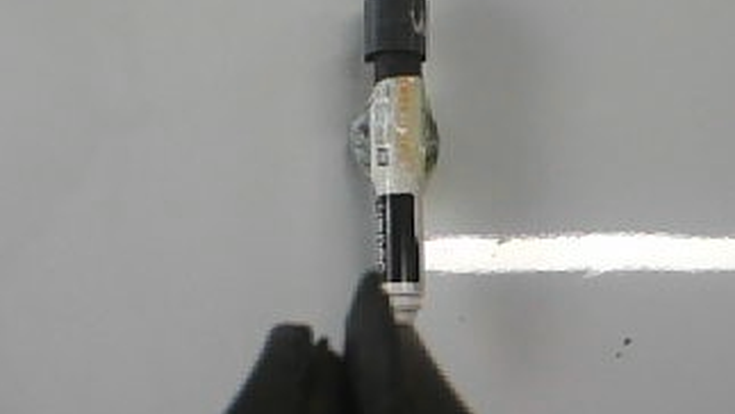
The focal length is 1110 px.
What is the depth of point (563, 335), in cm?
37.0
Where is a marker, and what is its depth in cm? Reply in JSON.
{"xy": [394, 137], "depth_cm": 35.4}
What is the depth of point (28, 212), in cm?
37.5
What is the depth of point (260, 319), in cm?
37.0
